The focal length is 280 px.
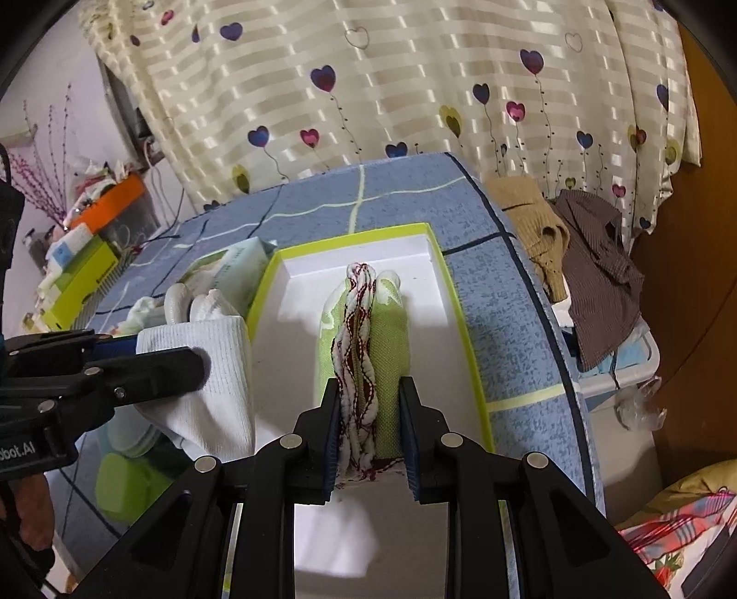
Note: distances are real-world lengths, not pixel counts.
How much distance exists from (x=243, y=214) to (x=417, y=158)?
338 millimetres

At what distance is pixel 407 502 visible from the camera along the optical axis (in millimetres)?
129

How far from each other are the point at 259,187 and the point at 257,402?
1.711ft

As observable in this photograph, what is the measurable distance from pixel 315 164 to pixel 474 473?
633mm

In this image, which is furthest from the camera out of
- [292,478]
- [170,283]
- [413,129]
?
[413,129]

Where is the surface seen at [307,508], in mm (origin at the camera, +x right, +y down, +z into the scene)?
(-35, 115, 135)

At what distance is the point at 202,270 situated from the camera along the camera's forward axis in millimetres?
219

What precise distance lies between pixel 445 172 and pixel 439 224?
157mm

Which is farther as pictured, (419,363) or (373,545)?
(419,363)

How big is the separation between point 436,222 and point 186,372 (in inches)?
11.02

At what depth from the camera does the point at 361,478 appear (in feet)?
0.325

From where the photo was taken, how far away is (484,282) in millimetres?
219

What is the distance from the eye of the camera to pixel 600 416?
2.114 feet

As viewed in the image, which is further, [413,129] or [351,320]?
[413,129]

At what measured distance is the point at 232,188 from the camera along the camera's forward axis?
573mm

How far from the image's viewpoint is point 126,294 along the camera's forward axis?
1.358 feet

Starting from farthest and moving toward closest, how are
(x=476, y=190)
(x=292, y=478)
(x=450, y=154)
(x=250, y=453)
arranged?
(x=450, y=154)
(x=476, y=190)
(x=250, y=453)
(x=292, y=478)

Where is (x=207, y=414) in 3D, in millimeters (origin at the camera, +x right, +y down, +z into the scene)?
(-66, 41, 98)

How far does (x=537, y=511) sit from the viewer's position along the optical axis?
45 mm

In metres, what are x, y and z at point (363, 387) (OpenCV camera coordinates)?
(-0.001, 0.029, 0.109)

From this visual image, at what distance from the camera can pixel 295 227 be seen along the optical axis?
376 mm

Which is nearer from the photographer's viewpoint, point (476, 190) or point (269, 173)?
point (476, 190)

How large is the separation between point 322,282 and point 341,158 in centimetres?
44.9
